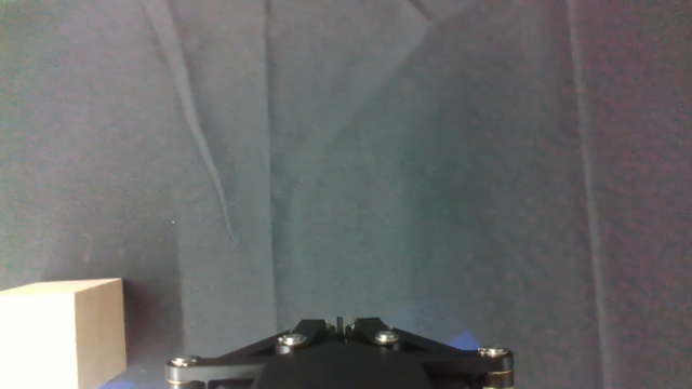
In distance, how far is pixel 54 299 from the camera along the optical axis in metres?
0.260

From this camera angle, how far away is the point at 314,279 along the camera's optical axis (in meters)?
0.314

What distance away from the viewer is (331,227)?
1.034 ft

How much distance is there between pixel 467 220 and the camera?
315 mm

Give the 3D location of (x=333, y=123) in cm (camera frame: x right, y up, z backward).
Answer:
(-1.0, 4.4, -31.9)

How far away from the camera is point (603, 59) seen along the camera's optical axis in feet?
1.049

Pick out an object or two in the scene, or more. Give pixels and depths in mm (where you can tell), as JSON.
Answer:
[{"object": "black cloth", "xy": [434, 162], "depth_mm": 317}, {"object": "small block", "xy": [62, 332]}]

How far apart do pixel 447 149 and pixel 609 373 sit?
0.573 feet

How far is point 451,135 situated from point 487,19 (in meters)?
0.080

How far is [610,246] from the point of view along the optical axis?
314 millimetres

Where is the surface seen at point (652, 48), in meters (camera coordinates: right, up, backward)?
(0.198, 0.093, -0.320)

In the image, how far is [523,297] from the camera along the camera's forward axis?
0.313 m

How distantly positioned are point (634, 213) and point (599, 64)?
0.325 feet

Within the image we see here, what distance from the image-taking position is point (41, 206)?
0.316 m

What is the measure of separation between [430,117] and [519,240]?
0.098m
